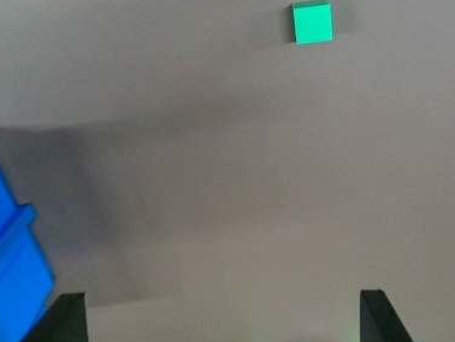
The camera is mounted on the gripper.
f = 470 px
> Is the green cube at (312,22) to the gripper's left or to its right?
Right, judging by the image.
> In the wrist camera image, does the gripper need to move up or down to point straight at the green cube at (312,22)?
Up from the camera's view.
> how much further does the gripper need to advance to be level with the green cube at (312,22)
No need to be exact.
Around 30 centimeters to go.
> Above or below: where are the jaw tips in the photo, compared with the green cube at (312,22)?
The jaw tips appear below the green cube at (312,22) in the photo.
